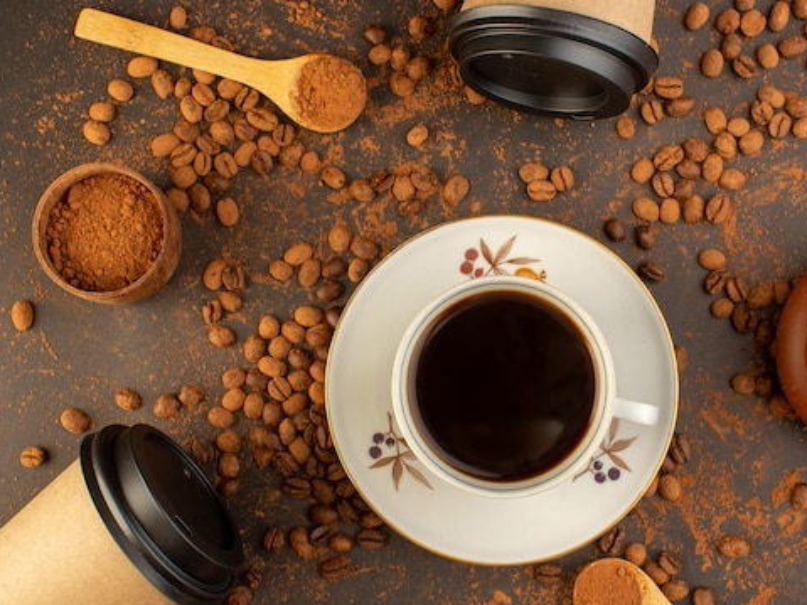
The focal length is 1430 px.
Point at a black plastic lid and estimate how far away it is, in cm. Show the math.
Pixel: (162, 513)
Opposite edges: (101, 430), (223, 597)
Size in pixels = sqrt((223 - 101)^2 + (597 - 430)^2) = 207 px
Actual size: about 8.3 cm
Distance from the camera = focal length * actual size / size in pixels = 1430 * 8.3 / 207 = 57.3 cm
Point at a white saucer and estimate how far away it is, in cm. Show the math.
Pixel: (459, 506)
Opposite edges: (448, 556), (550, 223)
Size in pixels = sqrt((550 - 448)^2 + (556 - 223)^2) = 348 px
Actual size: about 14.6 cm
Distance from the camera = focal length * actual size / size in pixels = 1430 * 14.6 / 348 = 60.0 cm
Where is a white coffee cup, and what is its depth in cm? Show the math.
Pixel: (507, 386)
Opposite edges: (393, 369), (659, 410)
Size in pixels = sqrt((659 - 393)^2 + (410 - 369)^2) = 269 px
Actual size: about 10.9 cm
Distance from the camera = focal length * actual size / size in pixels = 1430 * 10.9 / 269 = 57.9 cm
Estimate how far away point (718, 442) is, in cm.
64.7
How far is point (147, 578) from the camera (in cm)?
56.8
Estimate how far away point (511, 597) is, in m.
0.64
